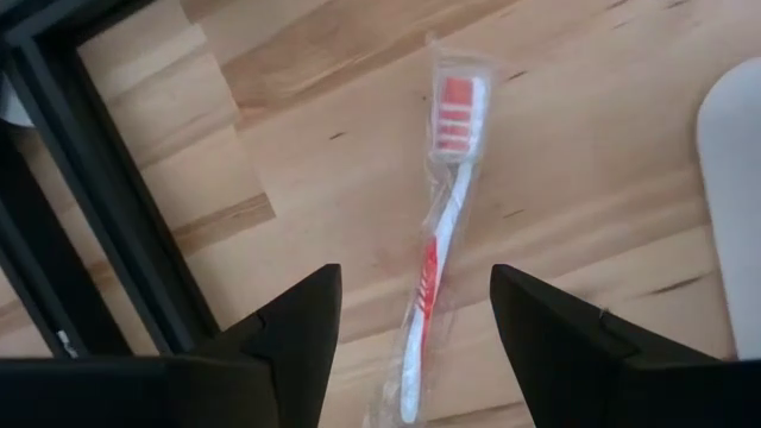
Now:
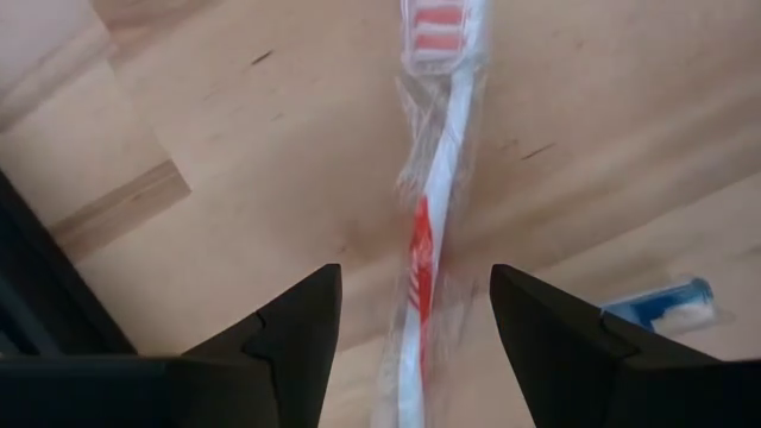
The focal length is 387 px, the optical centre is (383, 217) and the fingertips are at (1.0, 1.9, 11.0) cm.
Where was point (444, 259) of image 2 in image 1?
[444, 279]
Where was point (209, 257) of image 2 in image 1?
[281, 261]
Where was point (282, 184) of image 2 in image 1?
[339, 219]
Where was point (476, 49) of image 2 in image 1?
[475, 153]
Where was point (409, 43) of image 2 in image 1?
[434, 143]
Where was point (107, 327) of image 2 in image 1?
[200, 302]
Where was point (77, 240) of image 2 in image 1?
[189, 240]
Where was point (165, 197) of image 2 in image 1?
[257, 218]
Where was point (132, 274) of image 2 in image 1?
[224, 267]
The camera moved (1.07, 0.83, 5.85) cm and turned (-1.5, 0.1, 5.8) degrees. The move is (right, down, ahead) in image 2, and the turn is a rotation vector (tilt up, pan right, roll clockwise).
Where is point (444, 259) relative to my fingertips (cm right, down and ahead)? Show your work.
Match in image 1: (444, 279)
Lens distortion: small
Corrected for the turn = (444, 279) rotated by (1.5, -0.1, -5.8) degrees = (449, 262)
Disparity in x = 449 − 444 = 5 px, too small to triangulate
Depth ≈ 12.0 cm
Right of the camera = (x − centre x) × depth ÷ focal length = (444 − 383) × 12.0 ÷ 387 = 1.9 cm
Down from the camera = (y − centre y) × depth ÷ focal length = (259 − 217) × 12.0 ÷ 387 = 1.3 cm
From the fingertips = (right, down, depth) − fingertips = (1.9, 1.3, 12.0) − (1.0, 1.9, 11.0) = (0.9, -0.6, 1.0) cm
Between the fingers? maybe
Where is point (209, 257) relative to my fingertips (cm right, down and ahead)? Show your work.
Match in image 1: (281, 261)
Lens distortion: small
Corrected for the turn = (281, 261) rotated by (1.5, -0.1, -5.8) degrees = (285, 261)
Disparity in x = 285 − 209 = 76 px
Pixels from centre = 285 − 383 = -98 px
Depth = (focal length × move right − pixels from centre × move ahead) ÷ disparity = (387 × 1.07 − (-98) × 5.85) ÷ 76 = (414.09 − (-573.3)) ÷ 76 = 987.39 ÷ 76 = 13.0 cm
Right of the camera = (x − centre x) × depth ÷ focal length = (209 − 383) × 13.0 ÷ 387 = -5.8 cm
Down from the camera = (y − centre y) × depth ÷ focal length = (257 − 217) × 13.0 ÷ 387 = 1.3 cm
From the fingertips = (right, down, depth) − fingertips = (-5.8, 1.3, 13.0) − (1.0, 1.9, 11.0) = (-6.8, -0.6, 2.0) cm
Between the fingers? no
